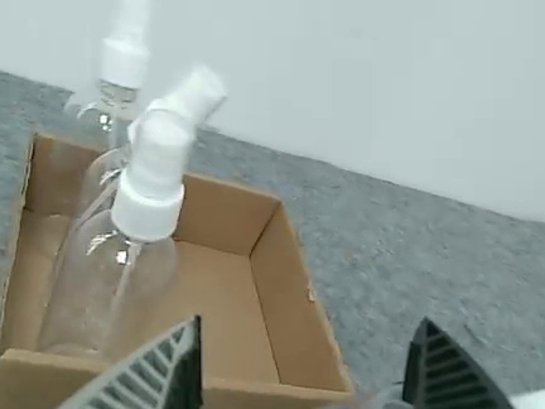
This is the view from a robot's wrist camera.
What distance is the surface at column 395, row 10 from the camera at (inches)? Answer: about 22.9 inches
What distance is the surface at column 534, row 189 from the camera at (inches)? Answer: about 30.8 inches
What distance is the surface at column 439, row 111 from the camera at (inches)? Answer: about 26.4 inches
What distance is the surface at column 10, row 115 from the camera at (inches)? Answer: about 19.5 inches
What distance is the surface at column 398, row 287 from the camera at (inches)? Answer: about 21.4 inches
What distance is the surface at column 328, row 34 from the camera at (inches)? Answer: about 23.0 inches
